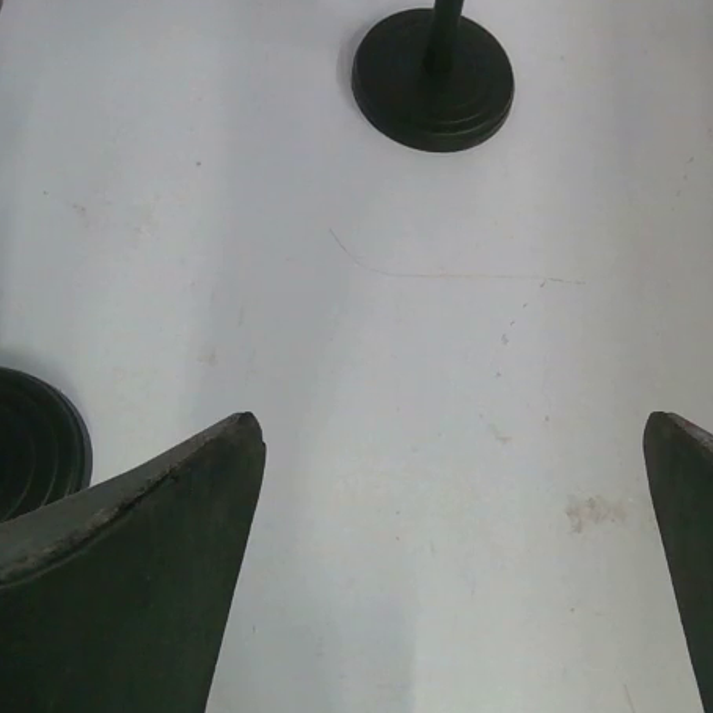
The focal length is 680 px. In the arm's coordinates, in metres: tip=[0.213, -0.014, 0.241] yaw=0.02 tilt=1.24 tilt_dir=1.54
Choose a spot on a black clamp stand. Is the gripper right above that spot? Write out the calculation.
Black clamp stand: pixel (431, 74)
Spot straight below the gripper: (389, 523)
Gap right in the image: about 0.019 m
Gap up in the image: about 0.295 m
Image right, in the arm's axes = (cos(yaw), sin(yaw)) = (cos(0.02), sin(0.02)) = (1.000, 0.020)
Image up, in the arm's axes = (-sin(yaw), cos(yaw)) = (-0.020, 1.000)
Move = gap right * image right + gap up * image up = 0.019 * (1.000, 0.020) + 0.295 * (-0.020, 1.000) = (0.013, 0.295) m
Target = tip + move = (0.213, -0.014) + (0.013, 0.295) = (0.226, 0.281) m
Length of the move = sqrt(0.013^2 + 0.295^2) = 0.295 m
Lined up (within 0.02 m)? 0.295 >= 0.02, so no
